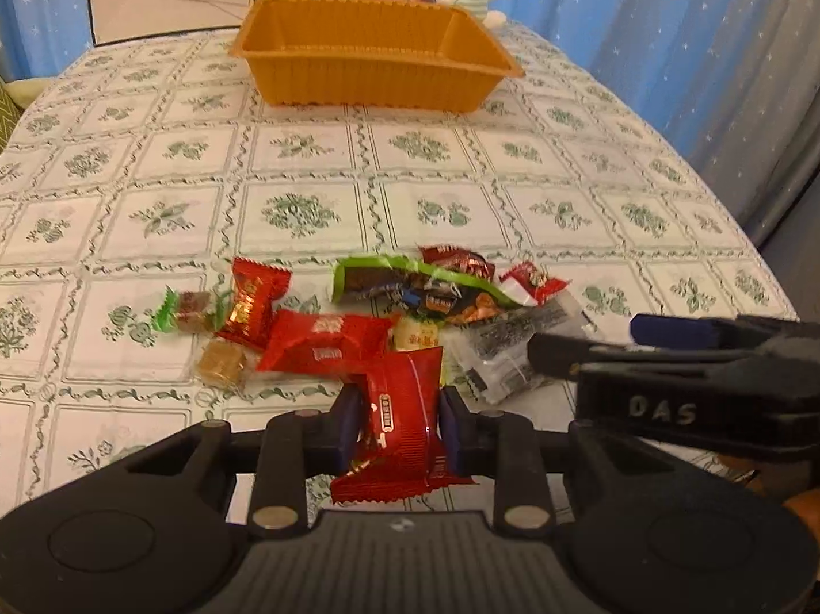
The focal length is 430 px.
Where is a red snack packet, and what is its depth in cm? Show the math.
Location: (305, 343)
Endpoints: (269, 339), (386, 349)
Apparent size = sqrt((386 - 269)^2 + (349 - 339)^2) = 117 px
True size ≈ 5.7 cm
Depth = focal length * true size / apparent size = 430 * 5.7 / 117 = 20.9 cm
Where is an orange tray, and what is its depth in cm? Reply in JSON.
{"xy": [356, 62], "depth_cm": 33.4}
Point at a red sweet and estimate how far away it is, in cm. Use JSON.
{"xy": [401, 460], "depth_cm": 12.4}
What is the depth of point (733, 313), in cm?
29.2
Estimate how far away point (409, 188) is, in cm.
32.0
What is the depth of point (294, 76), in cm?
34.2
